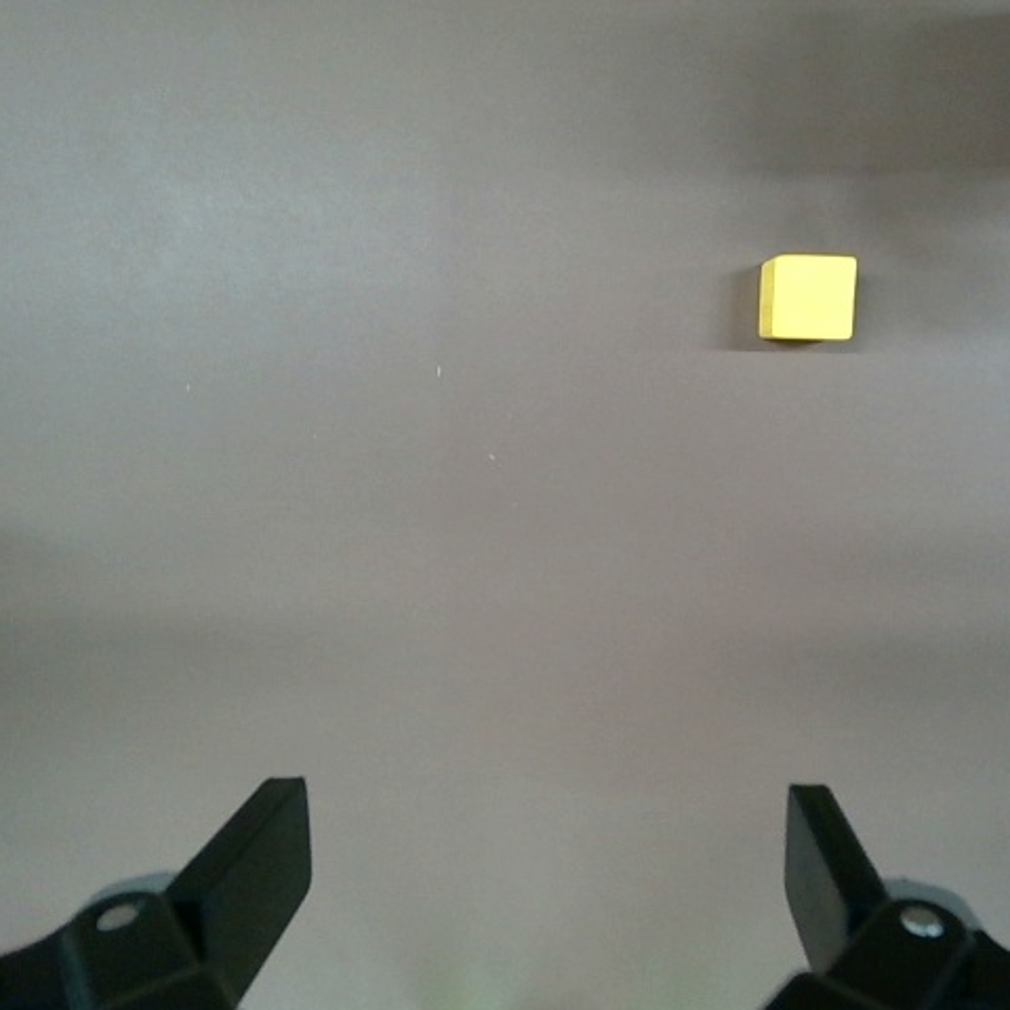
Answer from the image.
The true width of the block is 56 mm.
